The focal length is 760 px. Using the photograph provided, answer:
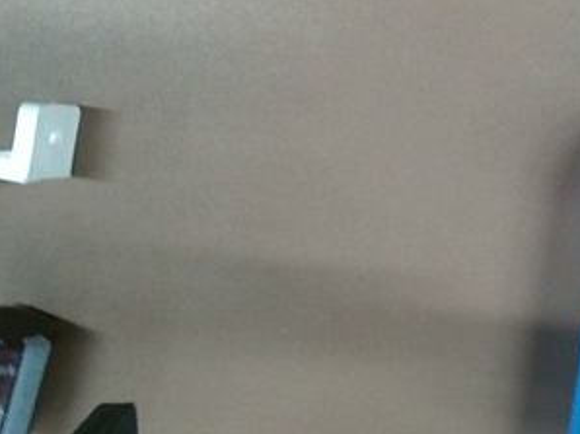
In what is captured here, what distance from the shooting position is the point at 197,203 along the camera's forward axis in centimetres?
26.7

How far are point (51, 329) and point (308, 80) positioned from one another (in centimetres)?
12.7

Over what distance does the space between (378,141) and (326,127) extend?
0.059 ft

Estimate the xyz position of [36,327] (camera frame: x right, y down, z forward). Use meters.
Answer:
(-0.086, 0.038, 0.279)

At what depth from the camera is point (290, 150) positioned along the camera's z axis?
0.255 metres

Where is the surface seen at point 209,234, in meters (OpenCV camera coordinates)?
(-0.027, 0.006, 0.269)

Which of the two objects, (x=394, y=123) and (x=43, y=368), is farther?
(x=43, y=368)

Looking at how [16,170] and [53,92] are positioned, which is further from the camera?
[53,92]

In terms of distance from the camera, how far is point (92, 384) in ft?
0.958

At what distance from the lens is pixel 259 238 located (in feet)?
0.868

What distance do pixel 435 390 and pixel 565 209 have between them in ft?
0.253

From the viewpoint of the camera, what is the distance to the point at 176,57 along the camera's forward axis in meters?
0.258

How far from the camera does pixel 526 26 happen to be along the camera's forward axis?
22.8cm

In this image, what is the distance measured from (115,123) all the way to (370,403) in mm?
131

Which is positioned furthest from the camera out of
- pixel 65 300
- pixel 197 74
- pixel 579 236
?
pixel 65 300

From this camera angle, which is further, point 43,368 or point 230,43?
point 43,368

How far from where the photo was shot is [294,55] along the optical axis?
0.814 ft

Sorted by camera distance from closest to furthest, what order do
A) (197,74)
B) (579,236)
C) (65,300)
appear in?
(579,236), (197,74), (65,300)

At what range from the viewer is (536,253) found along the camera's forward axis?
0.795 feet

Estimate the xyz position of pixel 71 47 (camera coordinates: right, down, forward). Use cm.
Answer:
(-7.4, -5.8, 26.7)

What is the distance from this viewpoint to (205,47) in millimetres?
255

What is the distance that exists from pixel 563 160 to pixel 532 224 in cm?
2.4

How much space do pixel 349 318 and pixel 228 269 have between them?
0.045 meters
